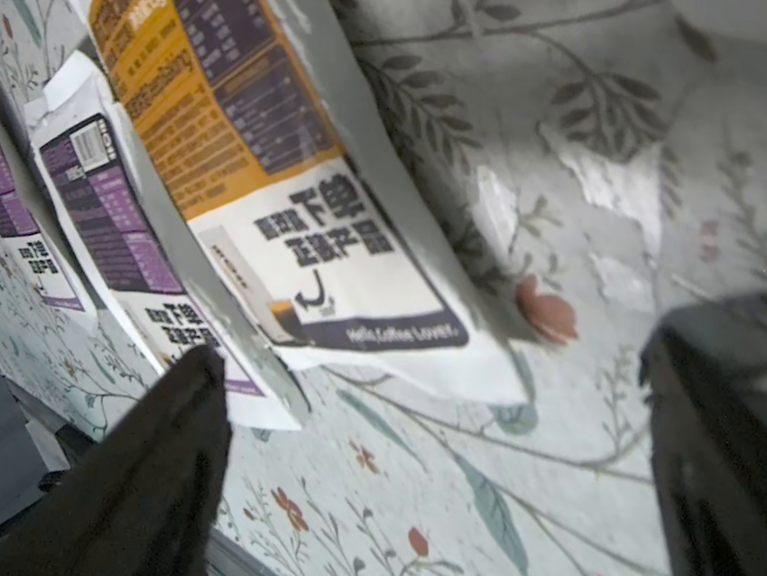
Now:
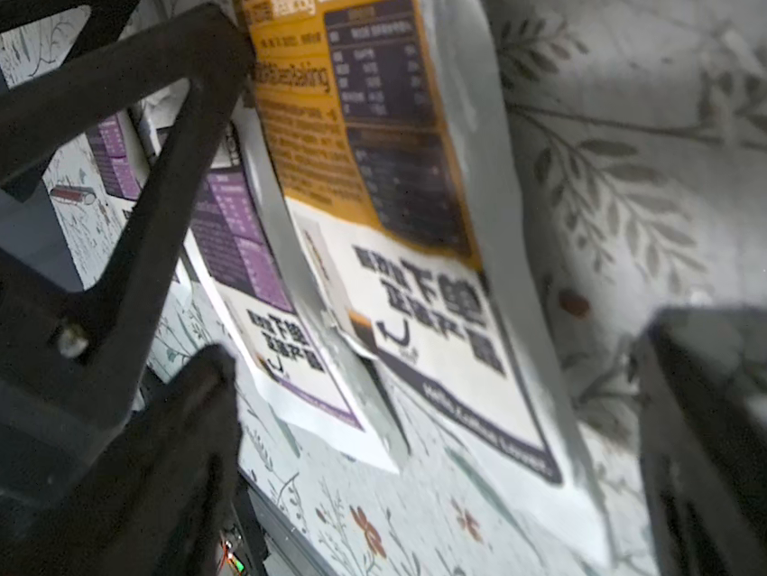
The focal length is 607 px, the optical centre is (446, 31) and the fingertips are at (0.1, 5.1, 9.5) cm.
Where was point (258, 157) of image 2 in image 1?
[135, 148]
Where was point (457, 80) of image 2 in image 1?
out of view
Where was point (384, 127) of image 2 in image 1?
[241, 68]
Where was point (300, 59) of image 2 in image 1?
[164, 55]
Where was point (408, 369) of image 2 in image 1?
[328, 326]
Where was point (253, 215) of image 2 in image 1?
[134, 205]
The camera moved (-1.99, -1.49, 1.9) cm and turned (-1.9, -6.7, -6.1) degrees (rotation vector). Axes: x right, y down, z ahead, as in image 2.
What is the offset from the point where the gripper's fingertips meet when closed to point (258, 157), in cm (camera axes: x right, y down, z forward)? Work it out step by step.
Same point in image 1: (135, 148)
Lens distortion: small
Without the rotation = (135, 148) rotated by (1.9, 6.7, 6.1) degrees = (212, 94)
Disparity in y = 94 - 157 = -63 px
Pixels from centre = 94 - 31 = 63 px
Depth = (focal length · move down - pixels from centre · move ahead) / disparity = (607 · (-1.49) - 63 · 1.9) / (-63) = (-904.43 - 119.7) / (-63) = -1024.13 / (-63) = 16.3 cm
Right of the camera ≈ -5.0 cm
Down from the camera ≈ 3.1 cm
Offset = (right, down, depth) - fingertips = (-5.0, 3.1, 16.3) - (0.1, 5.1, 9.5) = (-5.1, -2.0, 6.8) cm
Between the fingers? no
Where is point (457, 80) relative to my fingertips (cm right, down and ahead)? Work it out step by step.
Same point in image 1: out of view, so can't triangulate
Depth by eye ≈ 10.2 cm
Right of the camera = (x - centre x) · depth / focal length = (457 - 446) · 10.2 / 607 = 0.2 cm
Down from the camera = (y - centre y) · depth / focal length = (80 - 31) · 10.2 / 607 = 0.8 cm
Offset = (right, down, depth) - fingertips = (0.2, 0.8, 10.2) - (0.1, 5.1, 9.5) = (0.1, -4.3, 0.7) cm
Between the fingers? no
